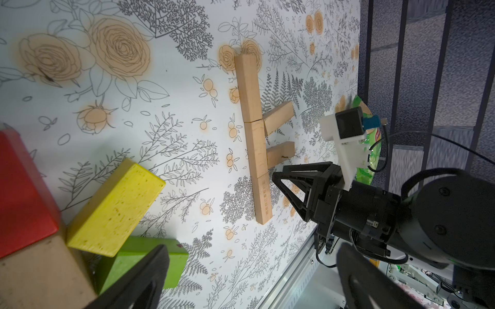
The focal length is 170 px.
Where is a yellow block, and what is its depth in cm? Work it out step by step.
Location: (100, 229)
Opposite edges: (92, 196), (135, 227)
Size in the image = sqrt((135 - 92)^2 + (227 - 196)^2) = 53 px
Real size ≈ 3.7 cm
Depth = focal length * real size / size in the image = 170 * 3.7 / 53 = 11.9 cm
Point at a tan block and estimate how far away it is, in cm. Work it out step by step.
Location: (248, 85)
Opposite edges: (238, 89), (259, 86)
Size in the image = sqrt((259 - 238)^2 + (89 - 86)^2) = 21 px
Real size ≈ 2.7 cm
Depth = focal length * real size / size in the image = 170 * 2.7 / 21 = 21.9 cm
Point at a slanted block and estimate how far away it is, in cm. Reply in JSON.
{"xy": [45, 280], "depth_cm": 10.0}
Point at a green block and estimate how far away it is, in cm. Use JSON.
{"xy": [114, 266], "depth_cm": 12.3}
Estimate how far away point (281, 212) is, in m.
0.33
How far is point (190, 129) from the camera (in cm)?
18.3
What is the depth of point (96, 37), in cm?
12.5
